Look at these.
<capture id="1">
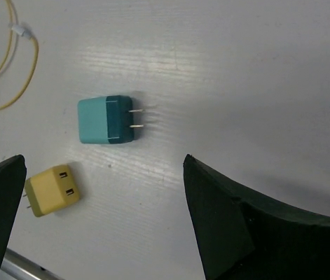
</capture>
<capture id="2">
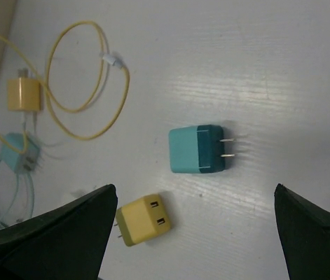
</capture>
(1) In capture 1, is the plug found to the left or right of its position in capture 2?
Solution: left
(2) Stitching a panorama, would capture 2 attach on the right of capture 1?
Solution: no
